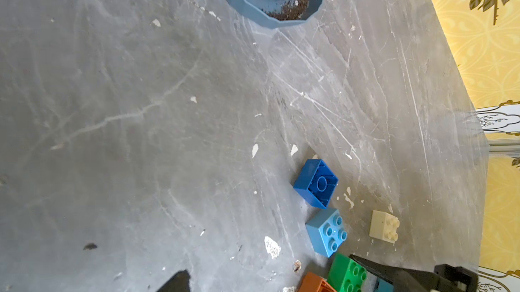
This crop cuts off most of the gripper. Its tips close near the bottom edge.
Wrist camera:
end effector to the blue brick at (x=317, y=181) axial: 11.6 cm
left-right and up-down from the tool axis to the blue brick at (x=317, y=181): Right 2.7 cm, down 3.0 cm
